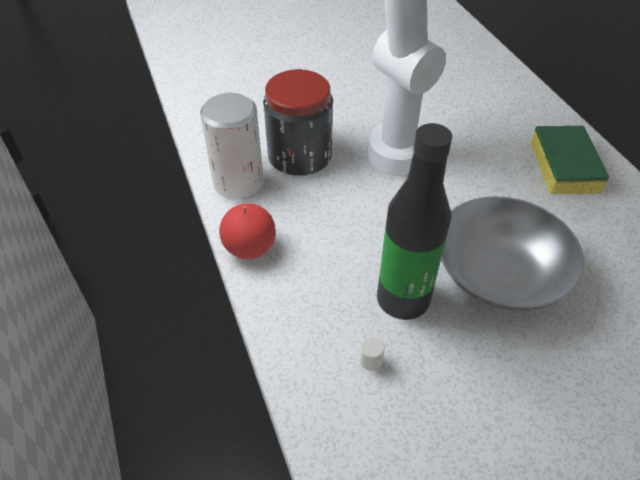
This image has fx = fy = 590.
### Ignore everything else; how wide is the bottle near [416, 228], in metres? Number only.
0.057

### Grasp planning: width of the can near [233, 144], in metres? Number only.
0.063

### how long is the can near [233, 144]
Give it in metres. Number only.
0.131

### Teleop here, how wide is the sponge near [568, 160] so I can set the jaws, in metres? Number only.
0.076

### which one closer to camera, the can near [233, 144] or the cylinder near [371, 353]?
cylinder

